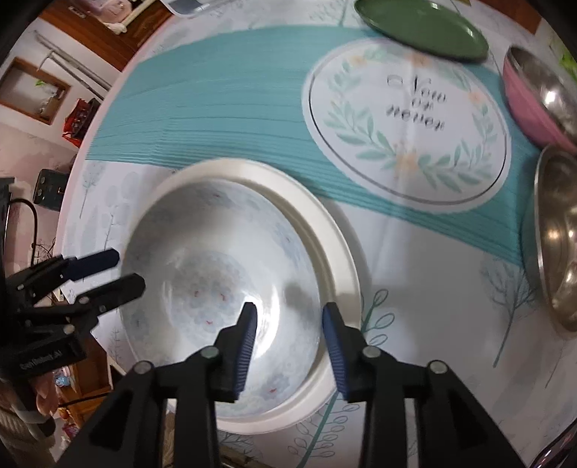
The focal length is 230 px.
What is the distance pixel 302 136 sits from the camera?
174 millimetres

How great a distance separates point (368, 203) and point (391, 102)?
0.099 meters

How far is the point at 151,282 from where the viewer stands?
0.170 m

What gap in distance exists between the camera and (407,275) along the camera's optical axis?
0.140 metres

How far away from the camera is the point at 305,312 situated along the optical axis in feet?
0.447

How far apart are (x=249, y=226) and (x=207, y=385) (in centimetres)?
11.1

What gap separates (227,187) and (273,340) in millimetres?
110

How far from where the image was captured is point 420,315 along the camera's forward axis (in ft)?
0.437

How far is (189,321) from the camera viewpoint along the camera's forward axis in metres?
0.167

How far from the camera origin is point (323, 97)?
0.176 meters

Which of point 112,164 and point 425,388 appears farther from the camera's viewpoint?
point 112,164

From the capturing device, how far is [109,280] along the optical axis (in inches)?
8.41

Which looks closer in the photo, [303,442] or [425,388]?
[425,388]

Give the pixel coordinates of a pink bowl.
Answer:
(538, 100)

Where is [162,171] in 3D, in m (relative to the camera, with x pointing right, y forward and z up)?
(-0.133, 0.210, 0.068)

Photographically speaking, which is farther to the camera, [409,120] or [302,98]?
[302,98]

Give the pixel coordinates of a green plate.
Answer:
(420,26)

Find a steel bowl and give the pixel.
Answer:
[562,242]

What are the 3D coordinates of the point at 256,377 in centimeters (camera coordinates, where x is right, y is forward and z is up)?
(-2.4, 14.3, -10.4)

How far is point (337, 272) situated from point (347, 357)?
2.49 inches
